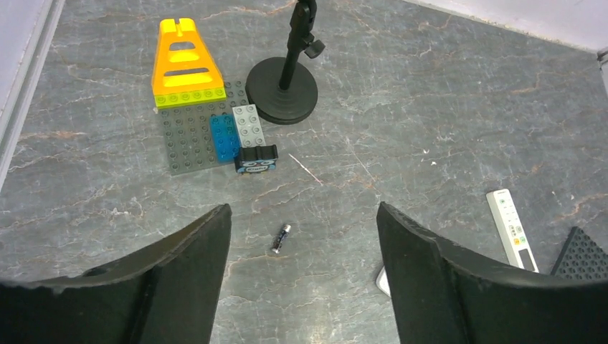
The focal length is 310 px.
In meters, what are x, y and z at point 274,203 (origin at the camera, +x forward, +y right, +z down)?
(0.444, -0.050, 0.046)

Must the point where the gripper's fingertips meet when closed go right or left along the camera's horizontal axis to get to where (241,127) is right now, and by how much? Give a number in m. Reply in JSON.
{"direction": "left", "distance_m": 0.088}

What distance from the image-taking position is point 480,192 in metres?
0.547

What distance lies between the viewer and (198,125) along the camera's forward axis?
0.437 metres

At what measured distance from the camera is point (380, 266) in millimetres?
460

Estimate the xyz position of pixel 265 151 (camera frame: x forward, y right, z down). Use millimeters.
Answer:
(393, -55, -26)

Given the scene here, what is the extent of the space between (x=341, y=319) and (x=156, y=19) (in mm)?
526

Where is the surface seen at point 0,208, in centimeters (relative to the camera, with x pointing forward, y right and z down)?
(35.9, -36.1, 4.2)

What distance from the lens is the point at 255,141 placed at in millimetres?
408

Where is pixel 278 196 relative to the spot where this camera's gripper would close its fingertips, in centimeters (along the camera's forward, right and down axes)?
(29.9, -4.2, 1.6)

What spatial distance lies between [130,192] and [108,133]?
8.7 cm

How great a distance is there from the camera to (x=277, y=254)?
426 millimetres

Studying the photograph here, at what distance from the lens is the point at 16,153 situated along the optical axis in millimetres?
378

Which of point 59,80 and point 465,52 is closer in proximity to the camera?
point 59,80

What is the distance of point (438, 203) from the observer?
516 mm

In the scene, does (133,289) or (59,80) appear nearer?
(133,289)

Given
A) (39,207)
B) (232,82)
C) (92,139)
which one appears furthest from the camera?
(232,82)

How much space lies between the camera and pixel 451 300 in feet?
0.244

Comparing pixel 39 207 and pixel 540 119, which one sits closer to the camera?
pixel 39 207

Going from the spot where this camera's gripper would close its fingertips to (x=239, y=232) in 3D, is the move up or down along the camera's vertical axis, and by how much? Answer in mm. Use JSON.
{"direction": "down", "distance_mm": 63}

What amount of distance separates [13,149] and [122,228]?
0.538ft

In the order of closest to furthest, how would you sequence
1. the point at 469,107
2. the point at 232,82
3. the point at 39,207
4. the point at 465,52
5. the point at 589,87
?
the point at 39,207 < the point at 232,82 < the point at 469,107 < the point at 465,52 < the point at 589,87

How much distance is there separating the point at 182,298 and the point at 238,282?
33.5 cm

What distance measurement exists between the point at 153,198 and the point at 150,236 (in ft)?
0.164

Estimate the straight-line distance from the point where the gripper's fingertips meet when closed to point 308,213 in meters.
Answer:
0.307

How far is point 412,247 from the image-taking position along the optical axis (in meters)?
0.101

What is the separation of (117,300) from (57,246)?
40.4 centimetres
